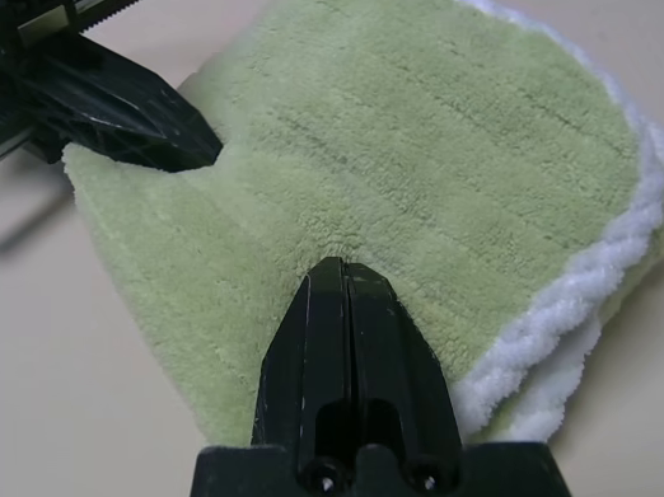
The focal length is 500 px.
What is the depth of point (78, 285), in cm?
16.4
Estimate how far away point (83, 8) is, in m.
0.183
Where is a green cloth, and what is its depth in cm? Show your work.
Pixel: (415, 136)
Opposite edges: (153, 346), (562, 47)
Apparent span = sqrt((562 - 153)^2 + (346 - 47)^2) = 507 px
Actual span ≈ 12.5 cm
Depth = focal length * actual span / apparent span = 500 * 12.5 / 507 = 12.3 cm
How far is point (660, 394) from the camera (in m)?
0.117
